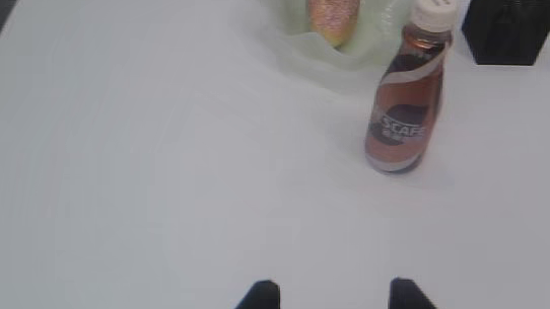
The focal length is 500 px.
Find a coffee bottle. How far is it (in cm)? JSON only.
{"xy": [409, 92], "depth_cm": 39.4}
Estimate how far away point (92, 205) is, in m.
0.412
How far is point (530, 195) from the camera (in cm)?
46.9
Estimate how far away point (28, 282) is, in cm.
36.6
